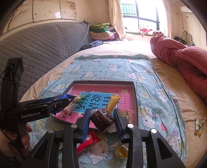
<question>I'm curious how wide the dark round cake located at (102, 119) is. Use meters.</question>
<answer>0.027 m</answer>
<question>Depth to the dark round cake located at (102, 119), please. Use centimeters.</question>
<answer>9.8 cm</answer>
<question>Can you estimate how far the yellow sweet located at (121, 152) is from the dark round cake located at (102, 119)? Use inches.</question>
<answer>5.0 in</answer>
